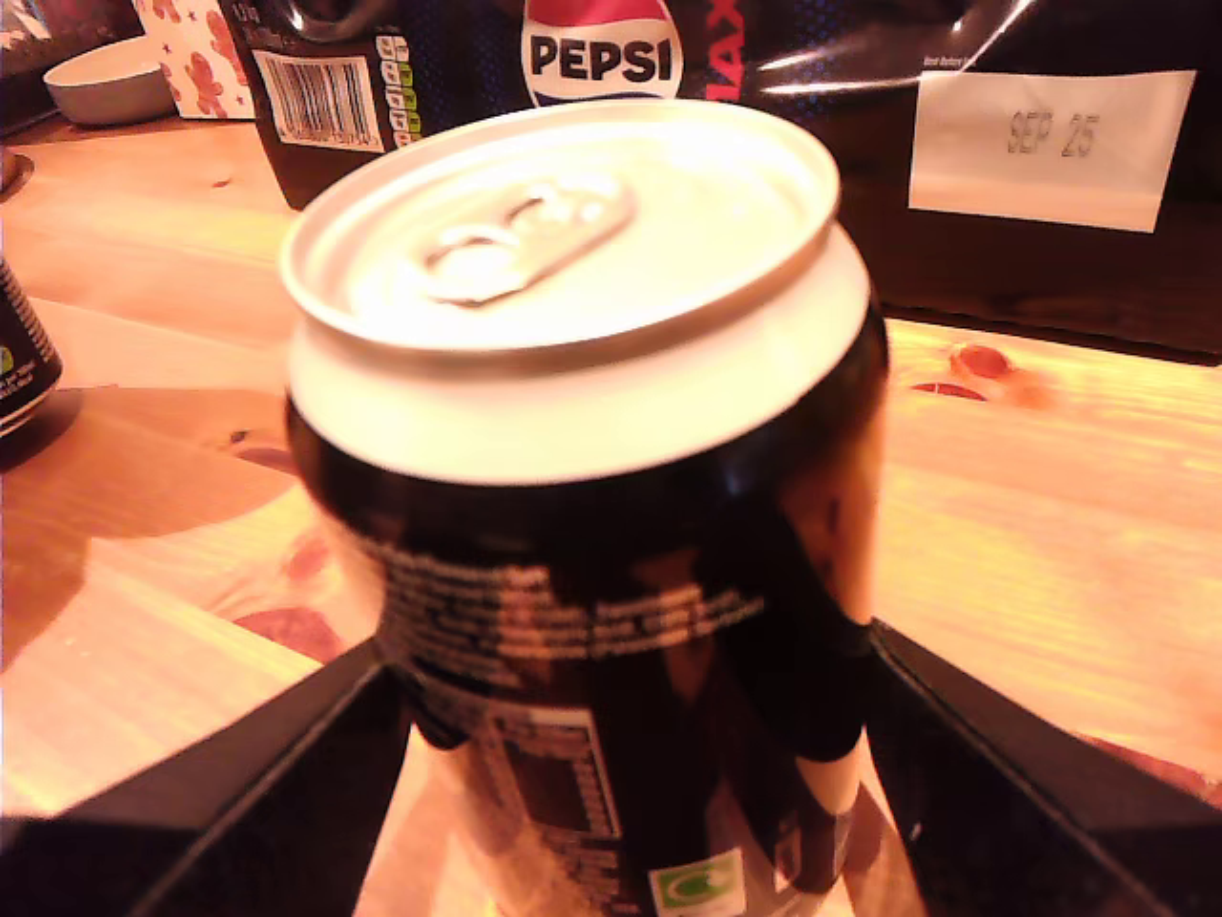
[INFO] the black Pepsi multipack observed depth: 217 millimetres
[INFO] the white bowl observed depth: 533 millimetres
